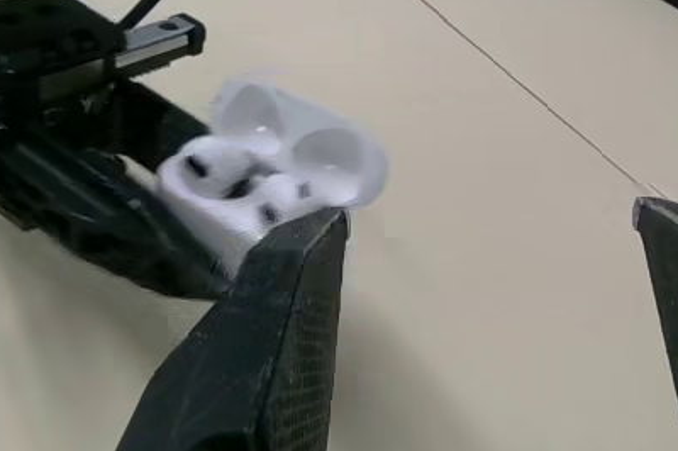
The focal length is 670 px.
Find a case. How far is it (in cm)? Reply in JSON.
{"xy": [266, 175], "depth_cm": 15.9}
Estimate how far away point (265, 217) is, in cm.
15.2
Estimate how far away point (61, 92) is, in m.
0.179
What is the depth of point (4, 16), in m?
0.179
